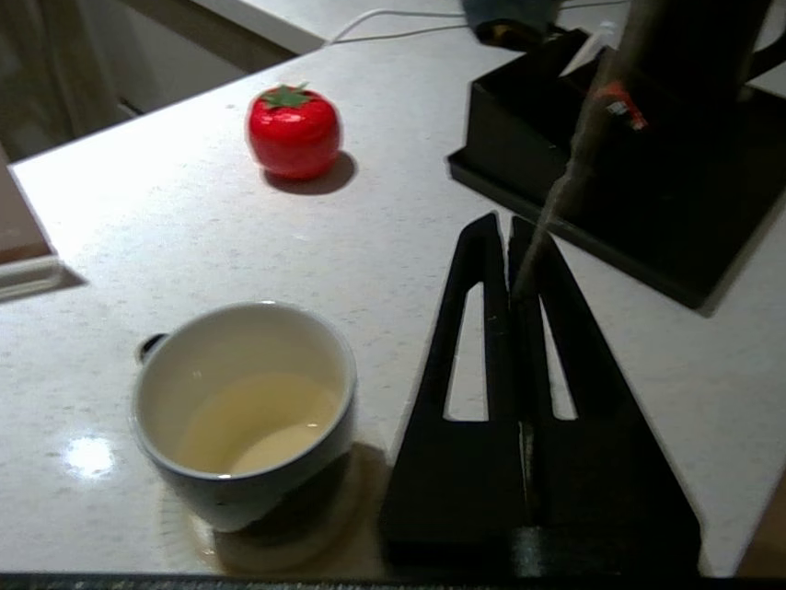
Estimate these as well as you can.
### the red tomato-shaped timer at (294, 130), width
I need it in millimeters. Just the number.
73

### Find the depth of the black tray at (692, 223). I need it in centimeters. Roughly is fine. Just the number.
49

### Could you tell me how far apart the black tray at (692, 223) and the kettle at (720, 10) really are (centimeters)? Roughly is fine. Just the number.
19

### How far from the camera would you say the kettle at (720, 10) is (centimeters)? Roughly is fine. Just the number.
51

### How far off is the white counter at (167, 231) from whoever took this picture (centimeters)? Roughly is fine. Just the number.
45

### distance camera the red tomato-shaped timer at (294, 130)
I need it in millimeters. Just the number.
468

